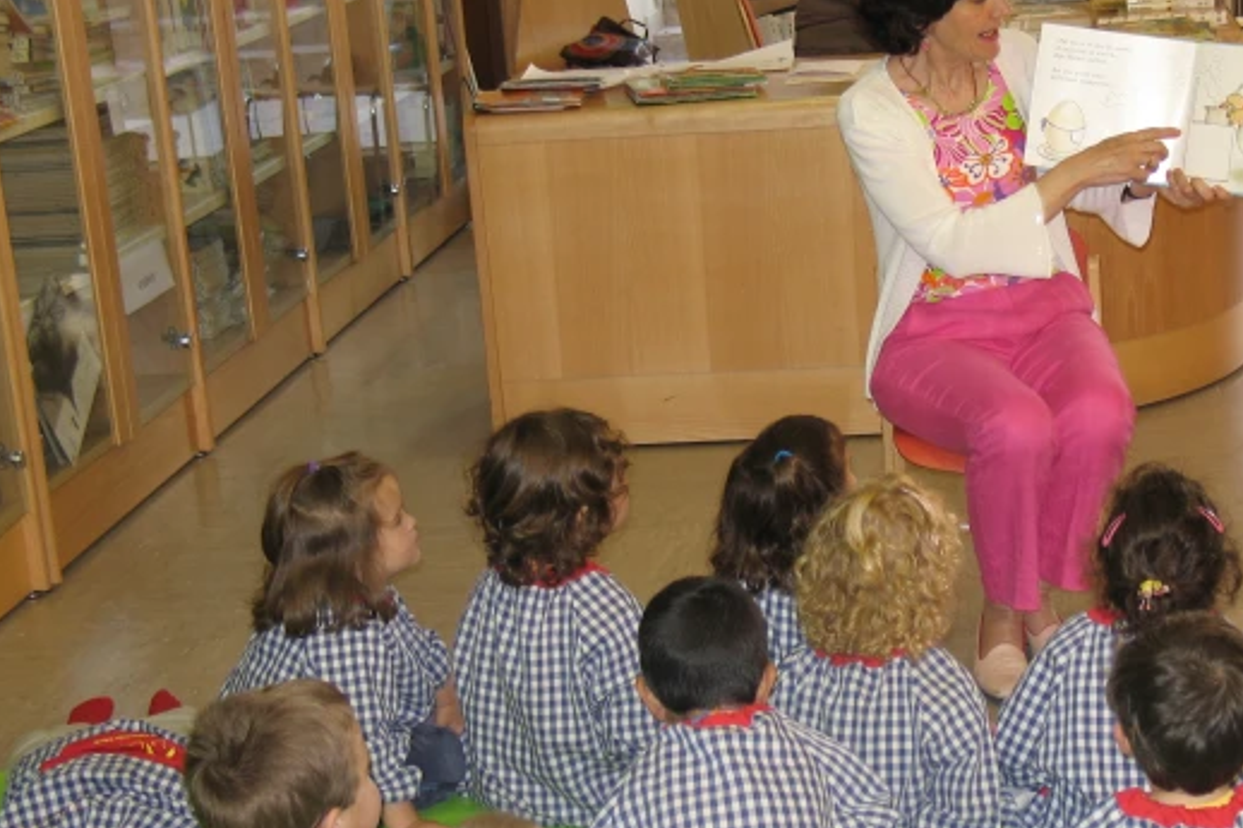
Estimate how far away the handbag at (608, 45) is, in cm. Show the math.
Opposite edges: (560, 54), (656, 50)
Actual size ≈ 25.6 cm
Size in pixels = √((656 − 560)² + (54 − 50)²) = 96 px
Focal length ≈ 2150 px
Depth = focal length × actual size ÷ size in pixels = 2150 × 25.6 ÷ 96 = 573.3 cm
